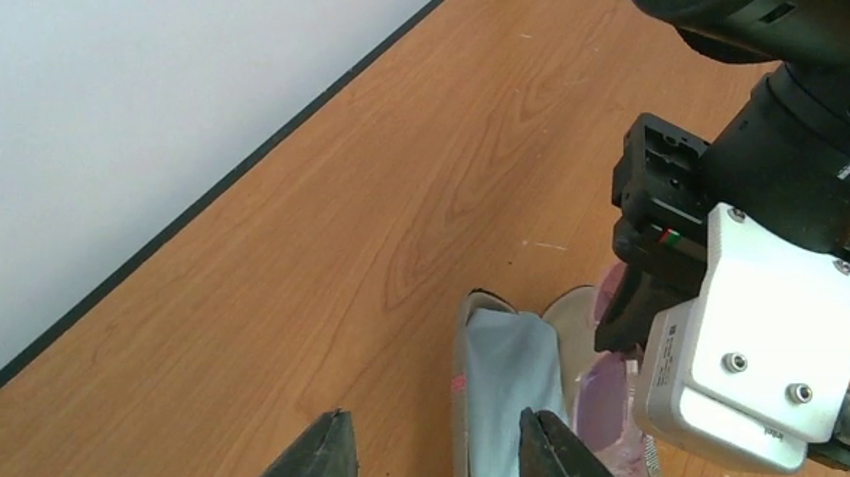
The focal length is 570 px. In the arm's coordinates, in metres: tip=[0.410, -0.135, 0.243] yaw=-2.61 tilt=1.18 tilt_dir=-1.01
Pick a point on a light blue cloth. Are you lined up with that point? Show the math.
Light blue cloth: at (511, 365)
Spot straight below the gripper: below the image
Error right in the image ≈ 0.027 m
Error up in the image ≈ 0.133 m
Image right, in the arm's axes = (cos(yaw), sin(yaw)) = (cos(-2.61), sin(-2.61)) = (-0.862, -0.507)
Image up, in the arm's axes = (-sin(yaw), cos(yaw)) = (0.507, -0.862)
Move = error right · image right + error up · image up = 0.027 · (-0.862, -0.507) + 0.133 · (0.507, -0.862) = (0.044, -0.128) m
New position = tip + move = (0.410, -0.135) + (0.044, -0.128) = (0.454, -0.263) m
Length of the move = √(0.044² + (-0.128)²) = 0.135 m
Lined up (within 0.02 m)? 0.135 ≥ 0.02, so no
